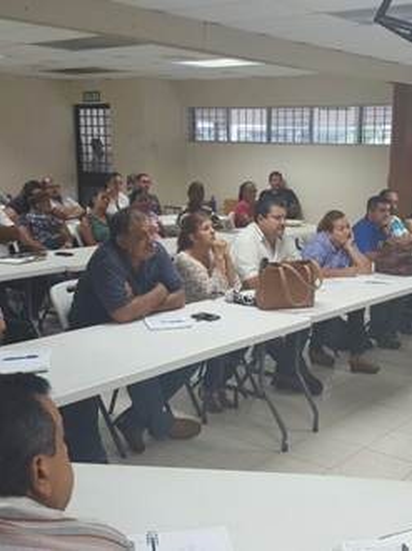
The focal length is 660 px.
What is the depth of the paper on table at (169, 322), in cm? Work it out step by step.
Opposite edges: (143, 323), (194, 320)
Physical span: about 25.3 cm
Apparent span = sqrt((194 - 143)^2 + (323 - 320)^2) = 51 px
Distance = focal length * physical span / apparent span = 660 * 25.3 / 51 = 327.4 cm
